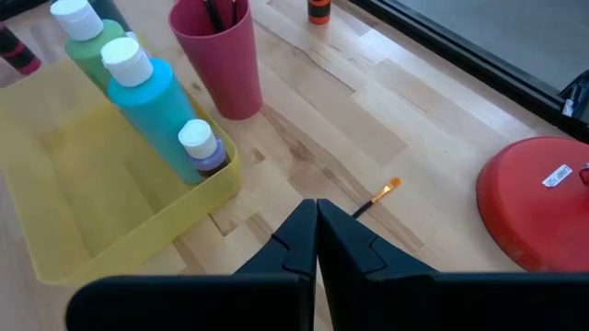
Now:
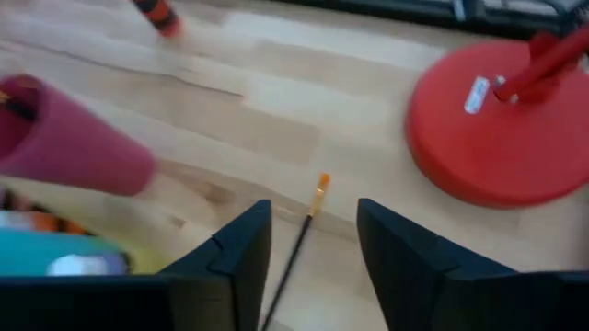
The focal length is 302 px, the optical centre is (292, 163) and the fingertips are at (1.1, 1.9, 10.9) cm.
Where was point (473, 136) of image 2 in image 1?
[541, 205]
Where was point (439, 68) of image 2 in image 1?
[531, 144]
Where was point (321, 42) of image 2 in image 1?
[435, 82]
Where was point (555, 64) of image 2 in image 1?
out of view
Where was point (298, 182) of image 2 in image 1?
[372, 174]
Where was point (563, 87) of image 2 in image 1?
out of view
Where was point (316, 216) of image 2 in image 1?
[375, 205]
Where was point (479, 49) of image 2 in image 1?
[574, 143]
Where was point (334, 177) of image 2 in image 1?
[403, 184]
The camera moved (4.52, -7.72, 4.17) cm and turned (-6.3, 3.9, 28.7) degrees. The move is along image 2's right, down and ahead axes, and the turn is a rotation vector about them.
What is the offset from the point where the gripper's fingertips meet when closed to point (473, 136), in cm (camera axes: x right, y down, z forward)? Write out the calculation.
In image 1: (541, 205)
Lens distortion: small
With the camera's turn undone = (541, 205) rotated by (6.3, -3.9, -28.7) degrees = (494, 57)
Parallax in y = 57 - 136 = -79 px
Pixels from centre = 57 - 163 = -106 px
Depth = (focal length * move down - pixels from centre * move ahead) / parallax = (302 * (-7.72) - (-106) * 4.17) / (-79) = (-2331.44 - (-442.02)) / (-79) = -1889.42 / (-79) = 23.9 cm
Right of the camera: about 14.5 cm
Down from the camera: about -2.1 cm
From the fingertips = (right, down, depth) - fingertips = (14.5, -2.1, 23.9) - (1.1, 1.9, 10.9) = (13.4, -4.0, 13.0) cm
Between the fingers? no
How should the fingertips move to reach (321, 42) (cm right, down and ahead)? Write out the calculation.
In image 1: (435, 82)
Lens distortion: small
With the camera's turn undone = (435, 82) rotated by (6.3, -3.9, -28.7) degrees = (352, -7)
Parallax in y = -7 - 42 = -49 px
Pixels from centre = -7 - 163 = -170 px
Depth = (focal length * move down - pixels from centre * move ahead) / parallax = (302 * (-7.72) - (-170) * 4.17) / (-49) = (-2331.44 - (-708.9)) / (-49) = -1622.54 / (-49) = 33.1 cm
Right of the camera = (x - centre x) * depth / focal length = (321 - 292) * 33.1 / 302 = 3.2 cm
Down from the camera = (y - centre y) * depth / focal length = (42 - 163) * 33.1 / 302 = -13.3 cm
From the fingertips = (right, down, depth) - fingertips = (3.2, -13.3, 33.1) - (1.1, 1.9, 10.9) = (2.1, -15.2, 22.2) cm
Between the fingers? no
